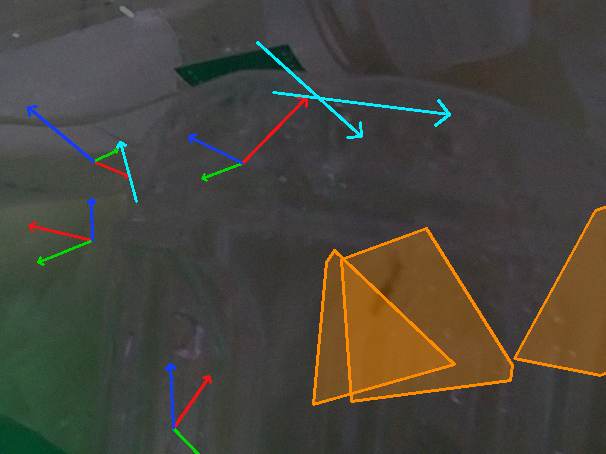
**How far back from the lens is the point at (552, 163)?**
4.1 inches

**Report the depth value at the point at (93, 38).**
3.4 inches

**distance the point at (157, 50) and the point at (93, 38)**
0.3 inches

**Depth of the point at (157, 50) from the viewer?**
3.5 inches

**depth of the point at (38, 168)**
4.2 inches

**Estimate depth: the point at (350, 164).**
3.6 inches

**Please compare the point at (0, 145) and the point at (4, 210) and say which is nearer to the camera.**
The point at (0, 145)

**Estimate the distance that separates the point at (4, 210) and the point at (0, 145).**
2.7 inches

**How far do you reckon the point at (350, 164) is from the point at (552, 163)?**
1.5 inches

